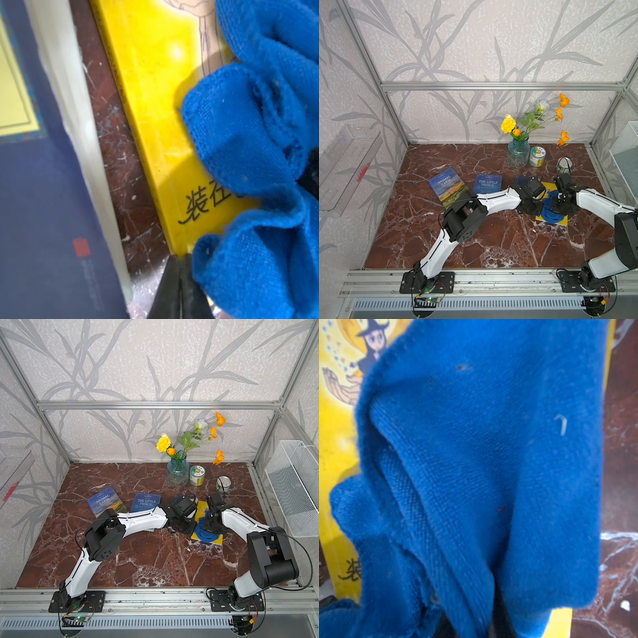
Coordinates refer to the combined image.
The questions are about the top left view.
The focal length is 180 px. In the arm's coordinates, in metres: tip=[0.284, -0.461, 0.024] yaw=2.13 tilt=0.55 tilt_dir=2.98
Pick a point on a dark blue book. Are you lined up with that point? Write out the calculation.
Dark blue book: at (6, 202)
Going straight down, the gripper lands at: (180, 263)
Offset right in the picture: about -0.068 m
Offset up in the picture: about 0.039 m
Picture right, in the arm's axes = (cos(yaw), sin(yaw)) = (cos(2.13), sin(2.13)) = (-0.531, 0.848)
Picture up, in the arm's axes = (-sin(yaw), cos(yaw)) = (-0.848, -0.531)
Move = offset right * picture right + offset up * picture up = -0.068 * (-0.531, 0.848) + 0.039 * (-0.848, -0.531) = (0.003, -0.078) m
Target = tip + move = (0.284, -0.461) + (0.003, -0.078) = (0.287, -0.539) m
Length of the move = sqrt(0.003^2 + (-0.078)^2) = 0.078 m
Lined up (within 0.02 m)? 0.078 >= 0.02, so no
